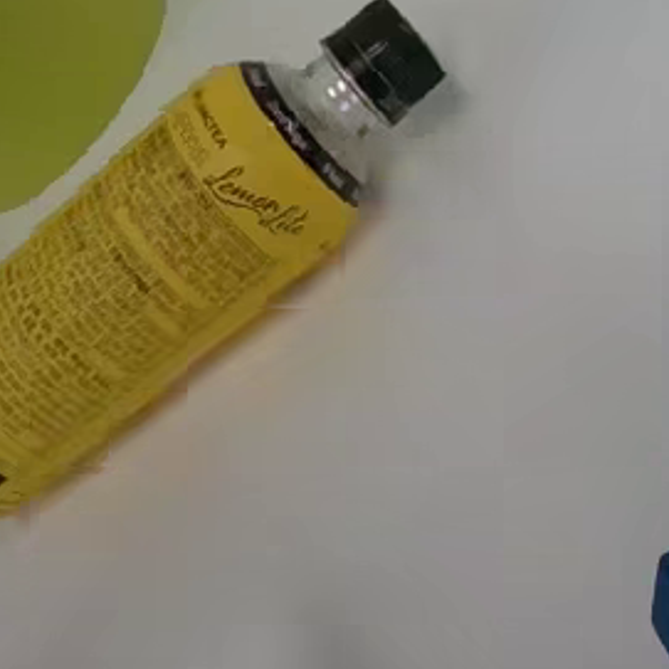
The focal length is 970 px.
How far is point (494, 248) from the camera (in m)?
0.266
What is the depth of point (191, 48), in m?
0.407
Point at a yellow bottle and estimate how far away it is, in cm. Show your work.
Location: (124, 292)
Edges: (92, 184), (229, 335)
Span in pixels = √((229 − 92)² + (335 − 184)²) = 204 px
Physical span ≈ 6.0 cm
Depth = focal length × physical span ÷ span in pixels = 970 × 6.0 ÷ 204 = 28.5 cm
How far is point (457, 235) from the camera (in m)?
0.276
